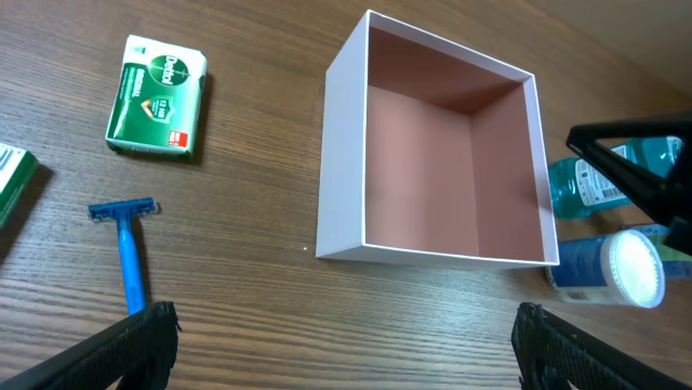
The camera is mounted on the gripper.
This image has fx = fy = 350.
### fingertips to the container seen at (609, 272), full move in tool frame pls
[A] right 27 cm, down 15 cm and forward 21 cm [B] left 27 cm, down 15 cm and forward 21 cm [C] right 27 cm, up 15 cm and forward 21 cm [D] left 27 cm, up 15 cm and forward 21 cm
A

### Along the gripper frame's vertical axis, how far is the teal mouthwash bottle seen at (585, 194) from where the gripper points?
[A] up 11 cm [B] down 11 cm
B

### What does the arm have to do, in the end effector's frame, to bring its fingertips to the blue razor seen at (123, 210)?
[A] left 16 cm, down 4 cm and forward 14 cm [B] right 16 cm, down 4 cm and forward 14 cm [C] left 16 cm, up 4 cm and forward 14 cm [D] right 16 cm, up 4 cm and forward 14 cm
A

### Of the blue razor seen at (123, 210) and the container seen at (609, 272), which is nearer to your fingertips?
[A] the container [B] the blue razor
B

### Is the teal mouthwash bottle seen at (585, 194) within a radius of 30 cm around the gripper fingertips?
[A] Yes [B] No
B

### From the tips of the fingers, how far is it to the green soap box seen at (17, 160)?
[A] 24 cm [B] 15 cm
A

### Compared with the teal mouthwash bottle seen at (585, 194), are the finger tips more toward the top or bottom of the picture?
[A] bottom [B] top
A

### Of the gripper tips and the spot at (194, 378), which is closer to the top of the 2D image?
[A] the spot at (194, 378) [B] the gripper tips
B

